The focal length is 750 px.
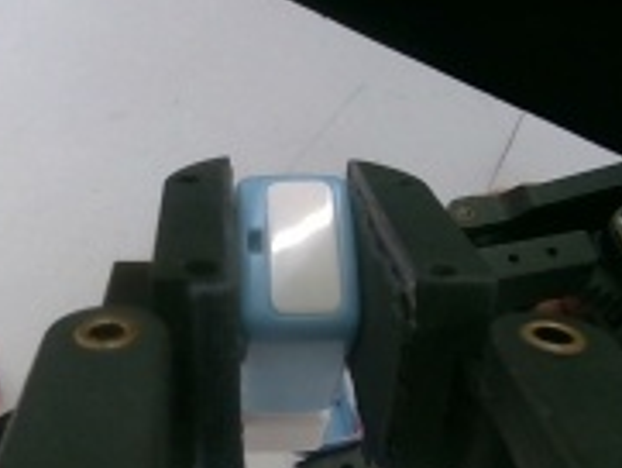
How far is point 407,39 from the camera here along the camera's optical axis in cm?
86.1

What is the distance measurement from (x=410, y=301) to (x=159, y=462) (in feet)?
0.119

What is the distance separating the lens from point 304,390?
110 millimetres

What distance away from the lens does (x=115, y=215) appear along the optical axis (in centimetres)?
31.3

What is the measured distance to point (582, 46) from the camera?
2.800 feet

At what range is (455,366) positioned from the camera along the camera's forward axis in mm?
88

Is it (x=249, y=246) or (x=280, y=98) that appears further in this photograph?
(x=280, y=98)

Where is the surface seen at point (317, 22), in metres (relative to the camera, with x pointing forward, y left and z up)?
(0.500, -0.003, 0.136)

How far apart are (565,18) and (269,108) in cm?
53.8

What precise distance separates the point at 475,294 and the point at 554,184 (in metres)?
0.132

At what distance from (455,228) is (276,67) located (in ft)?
1.184

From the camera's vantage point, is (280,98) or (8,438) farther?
(280,98)

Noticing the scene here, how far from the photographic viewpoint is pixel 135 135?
1.168 ft

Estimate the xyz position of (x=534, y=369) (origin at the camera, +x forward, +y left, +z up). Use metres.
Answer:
(0.075, -0.022, -0.013)

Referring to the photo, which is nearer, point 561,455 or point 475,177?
point 561,455

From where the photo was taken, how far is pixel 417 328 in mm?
86

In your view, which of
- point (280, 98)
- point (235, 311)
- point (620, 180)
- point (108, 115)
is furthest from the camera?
point (280, 98)

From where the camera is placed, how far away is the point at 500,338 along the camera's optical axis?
0.262 feet

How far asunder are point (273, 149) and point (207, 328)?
1.000 ft

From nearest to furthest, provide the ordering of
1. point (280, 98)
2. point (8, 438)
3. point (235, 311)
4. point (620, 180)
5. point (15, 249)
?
1. point (8, 438)
2. point (235, 311)
3. point (620, 180)
4. point (15, 249)
5. point (280, 98)

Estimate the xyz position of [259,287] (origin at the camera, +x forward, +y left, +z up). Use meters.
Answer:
(0.101, 0.007, -0.007)

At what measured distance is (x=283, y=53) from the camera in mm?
457

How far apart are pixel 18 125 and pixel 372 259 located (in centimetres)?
27.9
